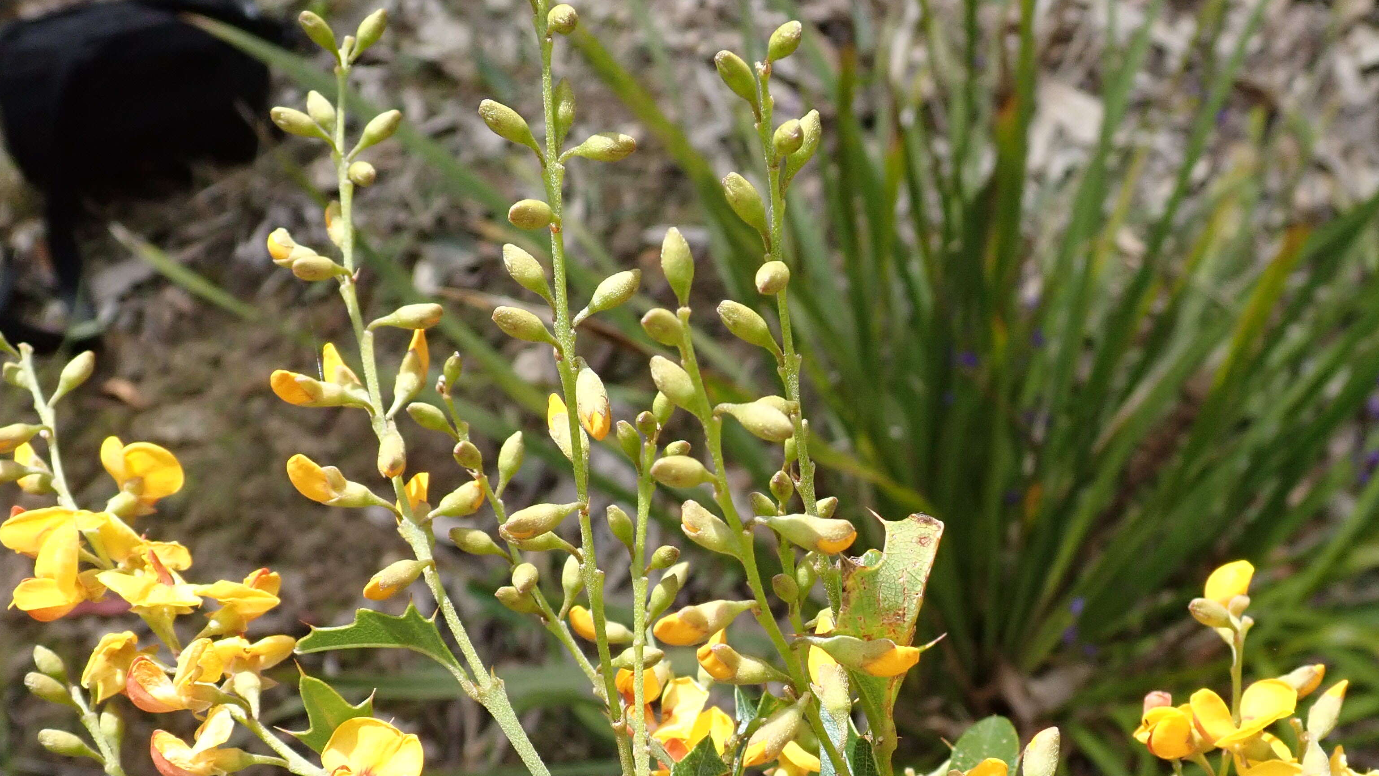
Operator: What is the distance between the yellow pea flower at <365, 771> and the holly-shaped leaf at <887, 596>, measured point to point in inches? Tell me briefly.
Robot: Just about 2.4 in.
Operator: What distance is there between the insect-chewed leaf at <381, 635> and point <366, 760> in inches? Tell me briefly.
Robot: Roughly 0.6 in.
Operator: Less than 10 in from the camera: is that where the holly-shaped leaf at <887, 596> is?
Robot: yes
